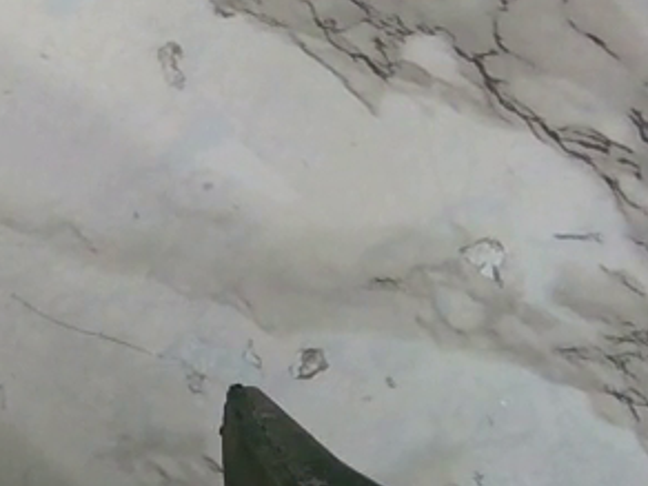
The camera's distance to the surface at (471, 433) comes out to 0.216 m.
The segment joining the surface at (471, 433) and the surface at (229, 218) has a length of 0.071 m.
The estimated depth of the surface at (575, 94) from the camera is 0.238 m.
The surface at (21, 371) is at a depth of 0.211 m.
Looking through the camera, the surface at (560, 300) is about 0.225 m away.
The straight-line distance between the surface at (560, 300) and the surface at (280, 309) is 0.060 m.
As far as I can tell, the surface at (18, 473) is 0.205 m from the camera.
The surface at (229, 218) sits 0.224 m from the camera.
